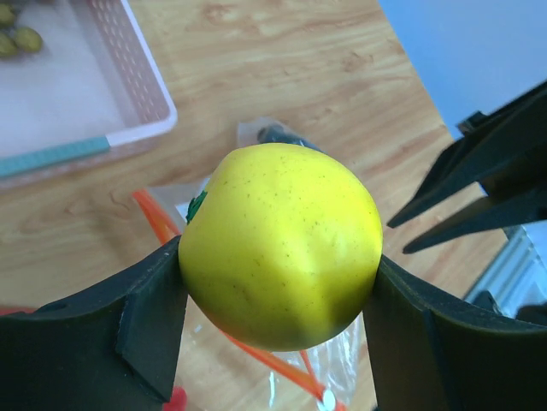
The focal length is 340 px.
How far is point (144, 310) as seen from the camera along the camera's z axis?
91mm

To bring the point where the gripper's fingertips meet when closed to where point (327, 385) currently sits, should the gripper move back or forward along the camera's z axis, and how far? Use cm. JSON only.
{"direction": "forward", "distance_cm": 13.4}

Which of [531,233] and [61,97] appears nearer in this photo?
[61,97]

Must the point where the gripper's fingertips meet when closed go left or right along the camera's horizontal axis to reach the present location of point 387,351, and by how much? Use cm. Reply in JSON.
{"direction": "right", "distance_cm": 3.6}

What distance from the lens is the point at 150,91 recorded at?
0.315 m

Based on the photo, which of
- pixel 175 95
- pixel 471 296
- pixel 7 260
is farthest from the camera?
pixel 471 296

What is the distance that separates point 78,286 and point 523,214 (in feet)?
1.144

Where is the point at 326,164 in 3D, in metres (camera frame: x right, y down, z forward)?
(0.017, -0.015, 0.119)

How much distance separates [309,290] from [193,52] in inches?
15.96

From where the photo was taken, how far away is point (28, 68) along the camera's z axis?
32.5 cm

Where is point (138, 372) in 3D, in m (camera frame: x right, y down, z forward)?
(-0.037, 0.043, 0.087)

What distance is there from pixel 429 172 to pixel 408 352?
0.557 feet

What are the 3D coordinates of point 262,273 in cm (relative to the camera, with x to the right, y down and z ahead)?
(-0.5, 2.0, 10.1)

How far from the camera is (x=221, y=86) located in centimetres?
42.8

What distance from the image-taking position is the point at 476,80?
0.640 meters

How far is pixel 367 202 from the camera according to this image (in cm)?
11.9

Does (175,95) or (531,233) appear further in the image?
(531,233)

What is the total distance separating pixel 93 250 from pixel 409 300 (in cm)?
31.1

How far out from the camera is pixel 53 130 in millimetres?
322

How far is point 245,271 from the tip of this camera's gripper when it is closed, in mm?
49

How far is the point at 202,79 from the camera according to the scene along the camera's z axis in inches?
16.45

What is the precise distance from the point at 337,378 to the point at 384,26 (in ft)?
2.040

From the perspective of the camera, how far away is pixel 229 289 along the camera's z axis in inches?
4.11

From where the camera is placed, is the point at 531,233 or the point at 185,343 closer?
the point at 185,343

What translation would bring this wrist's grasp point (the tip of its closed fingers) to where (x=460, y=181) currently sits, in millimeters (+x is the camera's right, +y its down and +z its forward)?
(109, -34, 49)

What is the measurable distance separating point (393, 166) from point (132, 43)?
1.349ft

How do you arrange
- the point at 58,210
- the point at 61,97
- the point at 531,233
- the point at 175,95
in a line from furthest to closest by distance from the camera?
the point at 531,233
the point at 175,95
the point at 61,97
the point at 58,210
